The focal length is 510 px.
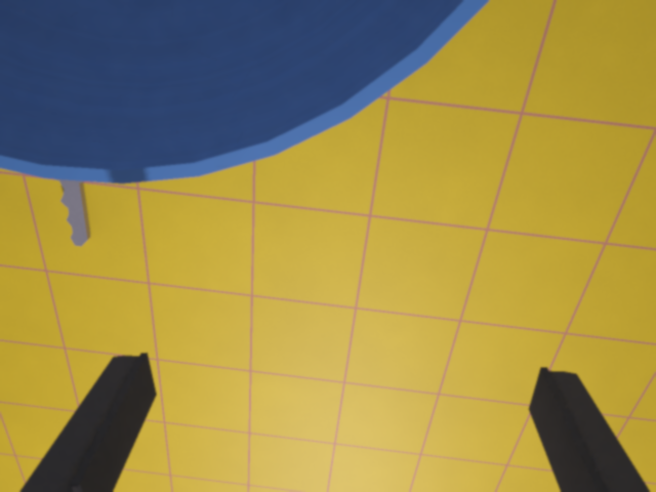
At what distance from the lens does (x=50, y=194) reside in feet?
0.558

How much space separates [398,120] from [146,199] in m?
0.086

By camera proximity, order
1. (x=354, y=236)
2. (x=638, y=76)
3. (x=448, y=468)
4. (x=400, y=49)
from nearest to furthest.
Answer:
(x=400, y=49) < (x=638, y=76) < (x=354, y=236) < (x=448, y=468)

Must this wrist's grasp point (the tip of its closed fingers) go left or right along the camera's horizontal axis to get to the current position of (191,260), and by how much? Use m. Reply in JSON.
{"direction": "left", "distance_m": 0.052}

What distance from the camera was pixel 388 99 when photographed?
0.146 metres

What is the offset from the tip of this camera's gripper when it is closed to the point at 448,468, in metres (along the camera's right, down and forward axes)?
(0.052, 0.072, 0.119)

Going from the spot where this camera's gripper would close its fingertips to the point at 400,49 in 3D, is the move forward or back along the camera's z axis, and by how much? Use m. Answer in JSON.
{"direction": "back", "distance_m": 0.019}

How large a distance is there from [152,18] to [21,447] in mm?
222

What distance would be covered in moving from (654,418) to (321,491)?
14.9cm

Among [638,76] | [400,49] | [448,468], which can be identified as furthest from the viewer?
[448,468]

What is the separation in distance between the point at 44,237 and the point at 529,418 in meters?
0.200

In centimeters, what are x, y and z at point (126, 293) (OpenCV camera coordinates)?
(-7.6, 1.8, 19.0)

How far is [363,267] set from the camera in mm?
176

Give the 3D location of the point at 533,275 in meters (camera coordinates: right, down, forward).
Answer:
(0.070, 0.010, 0.172)

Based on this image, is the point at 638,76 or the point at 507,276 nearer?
the point at 638,76

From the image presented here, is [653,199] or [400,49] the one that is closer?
[400,49]

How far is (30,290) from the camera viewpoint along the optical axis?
0.632 ft

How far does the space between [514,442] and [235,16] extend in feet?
0.646

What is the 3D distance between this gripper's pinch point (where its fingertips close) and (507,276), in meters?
0.089

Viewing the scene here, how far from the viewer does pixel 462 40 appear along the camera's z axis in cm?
13.6

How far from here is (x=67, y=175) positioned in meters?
0.104

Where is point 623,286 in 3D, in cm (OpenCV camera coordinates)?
(10.1, 1.4, 17.2)

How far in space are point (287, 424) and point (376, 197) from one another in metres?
0.116

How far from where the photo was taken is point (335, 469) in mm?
235

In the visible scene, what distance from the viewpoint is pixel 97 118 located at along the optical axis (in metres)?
0.112

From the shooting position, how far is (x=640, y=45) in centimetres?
13.3

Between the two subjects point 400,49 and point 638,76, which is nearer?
point 400,49
